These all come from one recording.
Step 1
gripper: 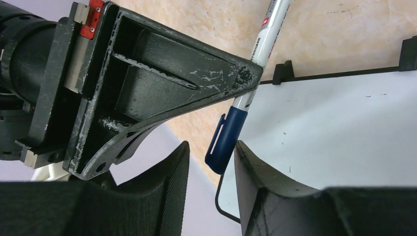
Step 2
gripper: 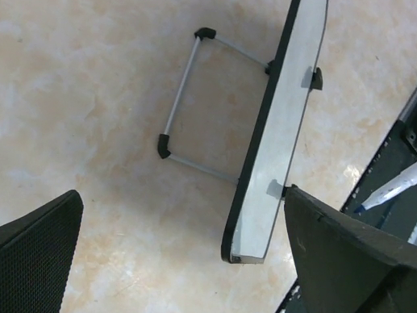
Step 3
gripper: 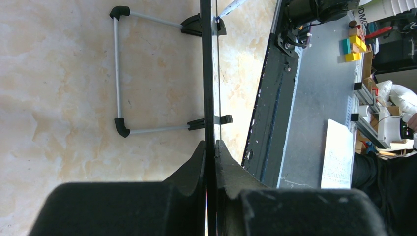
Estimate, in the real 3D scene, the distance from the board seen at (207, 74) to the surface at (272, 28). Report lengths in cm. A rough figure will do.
41 centimeters
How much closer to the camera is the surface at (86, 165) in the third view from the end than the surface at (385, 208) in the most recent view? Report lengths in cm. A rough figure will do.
75 centimeters
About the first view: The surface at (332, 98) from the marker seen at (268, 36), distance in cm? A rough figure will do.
18 centimeters
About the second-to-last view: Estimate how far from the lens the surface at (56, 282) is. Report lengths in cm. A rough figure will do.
12 centimeters
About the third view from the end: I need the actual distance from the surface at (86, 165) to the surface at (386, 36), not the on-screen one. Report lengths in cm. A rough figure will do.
31 centimeters
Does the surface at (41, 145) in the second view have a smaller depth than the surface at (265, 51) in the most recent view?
yep
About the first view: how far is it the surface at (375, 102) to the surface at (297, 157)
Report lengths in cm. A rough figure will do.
10 centimeters
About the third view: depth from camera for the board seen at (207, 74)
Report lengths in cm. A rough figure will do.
12 centimeters
